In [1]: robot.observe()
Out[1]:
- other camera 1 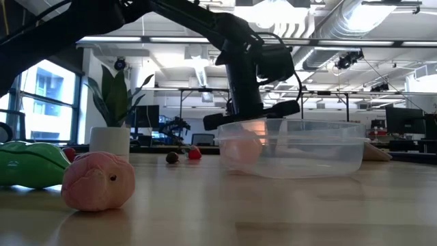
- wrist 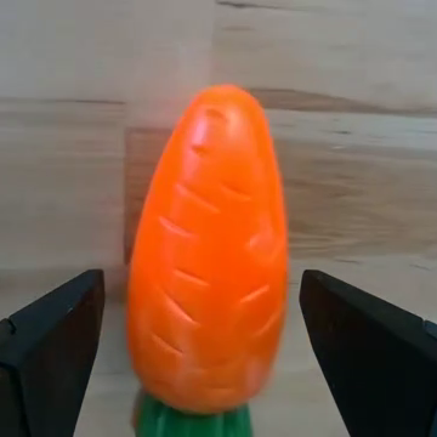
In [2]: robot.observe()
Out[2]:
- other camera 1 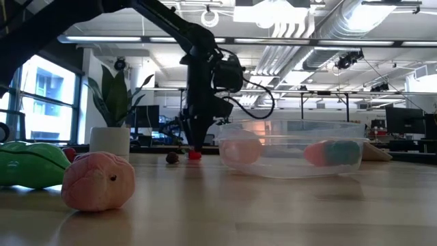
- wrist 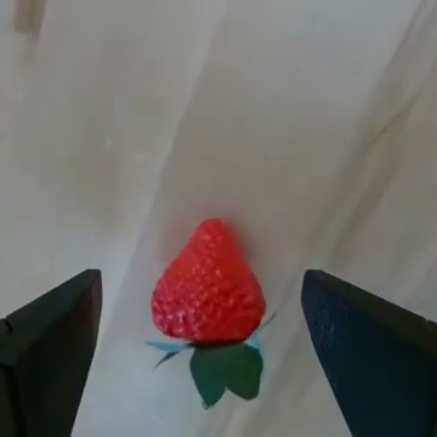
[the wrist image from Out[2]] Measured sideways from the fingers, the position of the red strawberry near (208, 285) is 2 mm to the left.
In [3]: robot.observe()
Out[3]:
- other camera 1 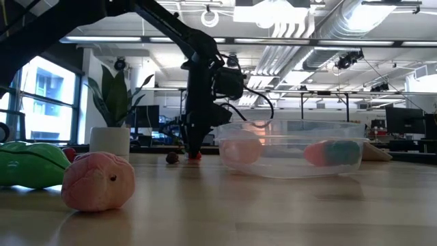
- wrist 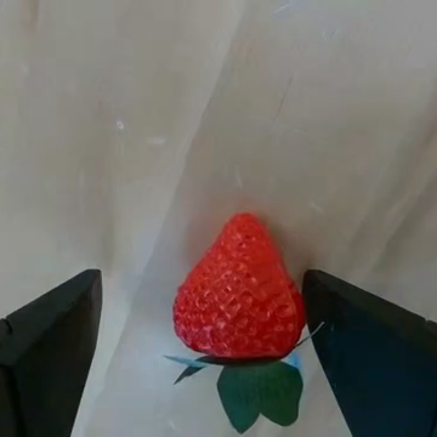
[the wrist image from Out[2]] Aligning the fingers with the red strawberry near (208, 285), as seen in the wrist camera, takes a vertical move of 6 mm up.
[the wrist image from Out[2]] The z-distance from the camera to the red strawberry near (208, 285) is 101 mm.
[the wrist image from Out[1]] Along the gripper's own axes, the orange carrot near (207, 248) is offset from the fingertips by 4 mm to the left, 24 mm up and 25 mm back.
